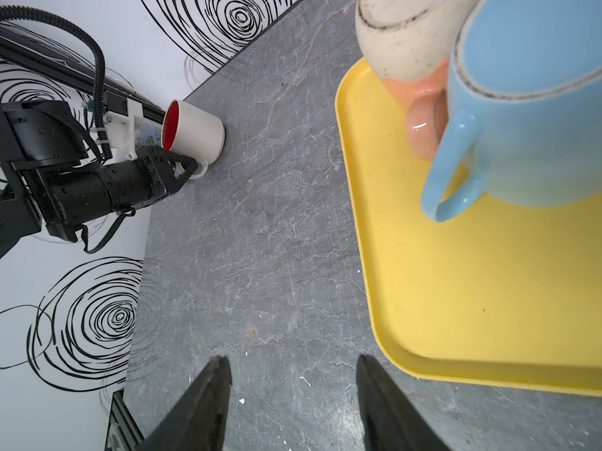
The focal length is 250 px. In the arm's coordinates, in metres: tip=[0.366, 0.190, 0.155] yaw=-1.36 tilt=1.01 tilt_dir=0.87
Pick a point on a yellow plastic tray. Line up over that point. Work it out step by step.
Yellow plastic tray: pixel (487, 312)
Going straight down, the gripper lands at: (418, 330)
Gap right in the image ≈ 0.045 m
Gap up in the image ≈ 0.014 m
Image right, in the arm's axes = (cos(yaw), sin(yaw)) = (cos(-1.36), sin(-1.36)) = (0.209, -0.978)
Image up, in the arm's axes = (-sin(yaw), cos(yaw)) = (0.978, 0.209)
Move = gap right × image right + gap up × image up = 0.045 × (0.209, -0.978) + 0.014 × (0.978, 0.209) = (0.023, -0.041) m
New position = tip + move = (0.366, 0.190) + (0.023, -0.041) = (0.389, 0.149) m
Length of the move = √(0.023² + (-0.041)²) = 0.047 m
Already lined up (within 0.02 m)? 0.047 ≥ 0.02, so no
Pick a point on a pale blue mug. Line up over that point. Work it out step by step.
Pale blue mug: pixel (549, 117)
Going straight down, the gripper lands at: (418, 330)
Gap right in the image ≈ 0.086 m
Gap up in the image ≈ 0.081 m
Image right, in the arm's axes = (cos(yaw), sin(yaw)) = (cos(-1.36), sin(-1.36)) = (0.209, -0.978)
Image up, in the arm's axes = (-sin(yaw), cos(yaw)) = (0.978, 0.209)
Move = gap right × image right + gap up × image up = 0.086 × (0.209, -0.978) + 0.081 × (0.978, 0.209) = (0.097, -0.067) m
New position = tip + move = (0.366, 0.190) + (0.097, -0.067) = (0.463, 0.123) m
Length of the move = √(0.097² + (-0.067)²) = 0.118 m
Already lined up (within 0.02 m)? 0.118 ≥ 0.02, so no
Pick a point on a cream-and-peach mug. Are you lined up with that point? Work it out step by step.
Cream-and-peach mug: pixel (404, 42)
Going straight down, the gripper lands at: (418, 330)
Gap right in the image ≈ 0.043 m (measured in the arm's xy plane; from this camera angle, the point appears left of the landing spot)
Gap up in the image ≈ 0.151 m
Image right, in the arm's axes = (cos(yaw), sin(yaw)) = (cos(-1.36), sin(-1.36)) = (0.209, -0.978)
Image up, in the arm's axes = (-sin(yaw), cos(yaw)) = (0.978, 0.209)
Move = gap right × image right + gap up × image up = 0.043 × (0.209, -0.978) + 0.151 × (0.978, 0.209) = (0.157, -0.010) m
New position = tip + move = (0.366, 0.190) + (0.157, -0.010) = (0.523, 0.180) m
Length of the move = √(0.157² + (-0.010)²) = 0.157 m
Lined up (within 0.02 m)? 0.157 ≥ 0.02, so no
